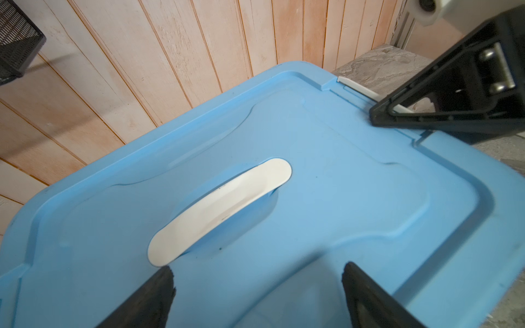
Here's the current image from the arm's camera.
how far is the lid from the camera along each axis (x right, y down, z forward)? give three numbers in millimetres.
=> (90, 19, 115)
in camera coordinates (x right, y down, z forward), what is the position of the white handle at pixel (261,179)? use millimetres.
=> (3, 7, 139)
